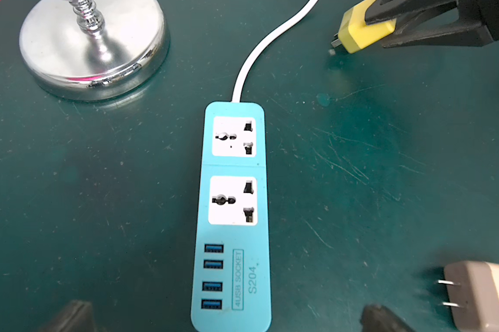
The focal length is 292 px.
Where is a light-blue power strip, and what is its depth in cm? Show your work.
Location: (232, 218)
Opposite edges: (198, 218), (267, 220)
Span in pixels = √((267 − 198)² + (220 − 218)²) = 69 px
Actual span ≈ 4.7 cm
Depth = focal length × actual span / span in pixels = 292 × 4.7 / 69 = 19.9 cm
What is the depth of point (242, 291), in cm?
17.8
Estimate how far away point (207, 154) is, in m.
0.217
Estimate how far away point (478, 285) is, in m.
0.187
